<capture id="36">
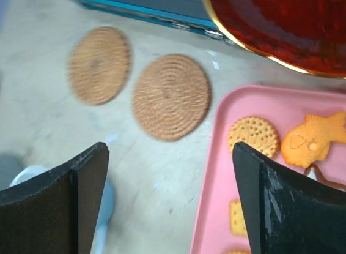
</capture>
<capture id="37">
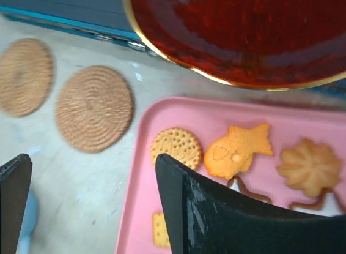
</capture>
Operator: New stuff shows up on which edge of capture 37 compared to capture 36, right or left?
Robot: Right.
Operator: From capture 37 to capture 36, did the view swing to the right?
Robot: No.
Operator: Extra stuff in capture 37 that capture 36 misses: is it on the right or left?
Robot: Right.
